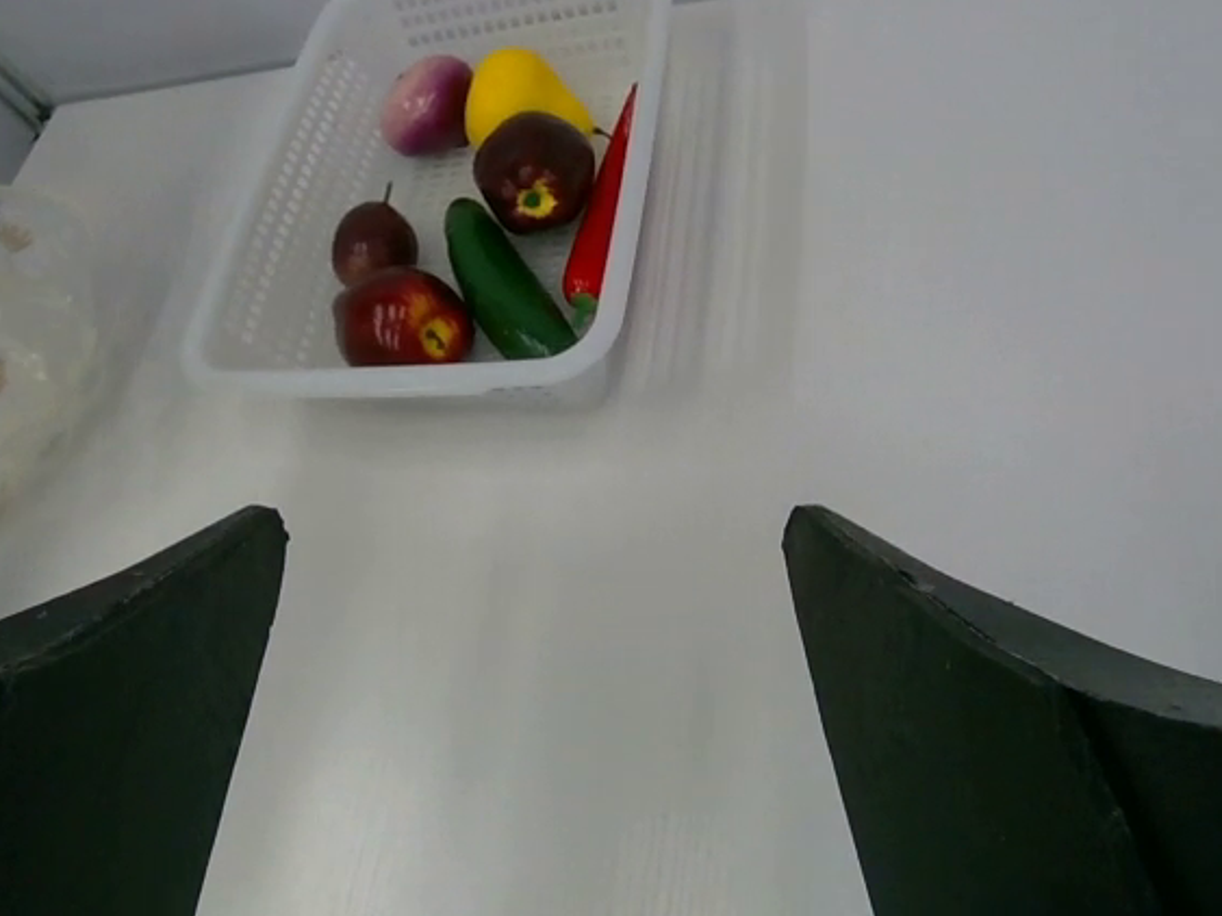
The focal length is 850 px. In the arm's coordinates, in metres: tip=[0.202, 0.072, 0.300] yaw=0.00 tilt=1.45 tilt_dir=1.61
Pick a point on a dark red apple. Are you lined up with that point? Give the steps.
Dark red apple: at (402, 315)
Where the gripper would land if lowered straight down: (737, 781)
Error right in the image ≈ -0.151 m
Error up in the image ≈ 0.243 m
Image right, in the arm's axes = (cos(yaw), sin(yaw)) = (cos(0.00), sin(0.00)) = (1.000, 0.000)
Image up, in the arm's axes = (-sin(yaw), cos(yaw)) = (0.000, 1.000)
Move = error right × image right + error up × image up = -0.151 × (1.000, 0.000) + 0.243 × (0.000, 1.000) = (-0.151, 0.243) m
Target = tip + move = (0.202, 0.072) + (-0.151, 0.243) = (0.051, 0.315) m
Distance to move = √((-0.151)² + 0.243²) = 0.286 m
Lined up (within 0.02 m)? 0.286 ≥ 0.02, so no
